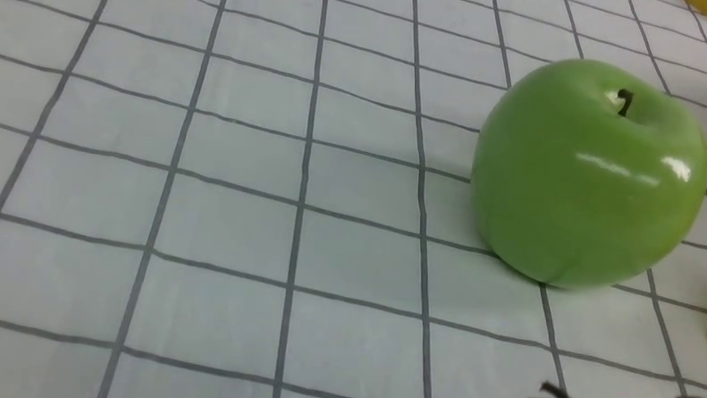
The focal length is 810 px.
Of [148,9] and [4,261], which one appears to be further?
[148,9]

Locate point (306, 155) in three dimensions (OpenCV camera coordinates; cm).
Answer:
(-1.8, -1.7, 31.3)

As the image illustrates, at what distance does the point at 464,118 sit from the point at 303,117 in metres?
0.078

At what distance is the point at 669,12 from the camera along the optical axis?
20.68 inches

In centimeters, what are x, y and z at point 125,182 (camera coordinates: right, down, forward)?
(-7.8, -0.6, 27.2)

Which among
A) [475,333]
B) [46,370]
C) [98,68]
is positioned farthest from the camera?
[98,68]

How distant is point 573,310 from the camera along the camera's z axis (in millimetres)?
297

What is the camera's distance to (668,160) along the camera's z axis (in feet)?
0.861

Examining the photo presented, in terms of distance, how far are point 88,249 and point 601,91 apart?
172 mm

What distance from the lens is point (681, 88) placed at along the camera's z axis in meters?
0.454

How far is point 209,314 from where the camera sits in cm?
24.3

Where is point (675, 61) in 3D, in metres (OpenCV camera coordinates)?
(0.181, -0.077, 0.478)

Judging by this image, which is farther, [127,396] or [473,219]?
[473,219]

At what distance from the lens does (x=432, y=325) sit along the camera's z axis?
0.884 feet

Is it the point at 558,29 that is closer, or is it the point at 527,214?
the point at 527,214

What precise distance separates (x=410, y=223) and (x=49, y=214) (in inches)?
5.07

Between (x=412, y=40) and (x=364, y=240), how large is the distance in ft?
0.484

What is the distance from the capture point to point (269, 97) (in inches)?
13.10

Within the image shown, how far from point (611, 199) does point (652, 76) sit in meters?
0.218

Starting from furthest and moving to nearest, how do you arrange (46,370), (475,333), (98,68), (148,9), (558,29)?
(558,29) > (148,9) > (98,68) > (475,333) > (46,370)

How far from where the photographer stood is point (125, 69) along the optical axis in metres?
0.316

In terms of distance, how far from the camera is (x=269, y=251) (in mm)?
270

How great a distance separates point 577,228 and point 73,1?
221 millimetres
